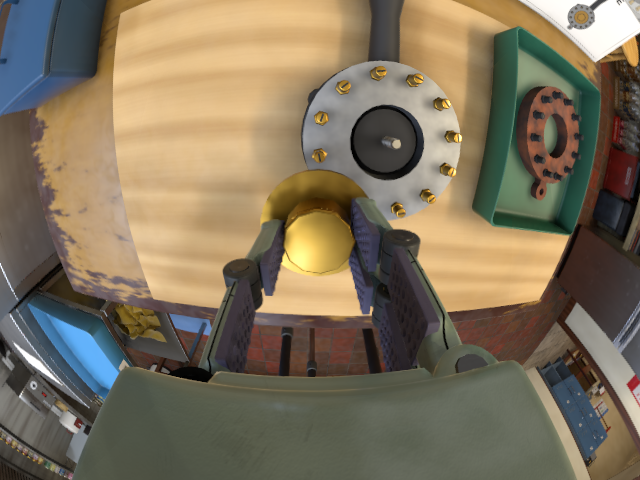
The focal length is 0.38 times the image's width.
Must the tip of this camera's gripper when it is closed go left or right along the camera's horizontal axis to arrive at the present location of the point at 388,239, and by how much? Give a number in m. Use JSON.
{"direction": "right", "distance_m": 0.026}

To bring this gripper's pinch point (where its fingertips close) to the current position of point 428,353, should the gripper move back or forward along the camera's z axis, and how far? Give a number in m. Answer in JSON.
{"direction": "back", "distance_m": 0.081}

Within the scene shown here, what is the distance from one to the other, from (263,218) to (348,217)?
52 mm

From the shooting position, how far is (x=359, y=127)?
174 mm

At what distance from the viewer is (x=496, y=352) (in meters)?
1.72

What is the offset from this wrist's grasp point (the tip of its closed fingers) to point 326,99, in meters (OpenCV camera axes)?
(0.006, -0.105, 0.026)

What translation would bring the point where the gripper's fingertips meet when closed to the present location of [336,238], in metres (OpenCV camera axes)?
(0.010, -0.005, 0.000)

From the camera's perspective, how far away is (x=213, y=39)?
170 mm

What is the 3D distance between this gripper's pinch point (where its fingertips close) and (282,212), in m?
0.03

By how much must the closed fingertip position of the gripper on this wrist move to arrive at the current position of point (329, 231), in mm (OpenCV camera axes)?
(6, -9, -2)

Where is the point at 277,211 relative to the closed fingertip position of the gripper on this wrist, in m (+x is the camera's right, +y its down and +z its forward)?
(-0.025, -0.021, 0.014)

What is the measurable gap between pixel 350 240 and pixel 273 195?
0.05 m

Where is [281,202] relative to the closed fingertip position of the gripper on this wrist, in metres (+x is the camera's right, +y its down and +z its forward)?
(-0.022, -0.026, 0.012)

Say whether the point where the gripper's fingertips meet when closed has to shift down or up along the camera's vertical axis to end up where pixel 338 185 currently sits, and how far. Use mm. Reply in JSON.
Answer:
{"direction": "up", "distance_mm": 36}

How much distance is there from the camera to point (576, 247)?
1088 mm

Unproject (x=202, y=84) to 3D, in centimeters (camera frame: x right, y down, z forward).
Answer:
(-11.9, -15.7, 19.2)

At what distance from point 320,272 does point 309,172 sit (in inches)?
2.26

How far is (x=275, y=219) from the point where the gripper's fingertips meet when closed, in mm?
31

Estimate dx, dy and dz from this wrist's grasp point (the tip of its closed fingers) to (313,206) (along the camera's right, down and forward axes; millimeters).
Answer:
(-2, -22, -2)

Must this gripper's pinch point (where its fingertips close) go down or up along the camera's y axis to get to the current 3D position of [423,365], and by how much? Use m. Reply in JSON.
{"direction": "down", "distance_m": 0.027}
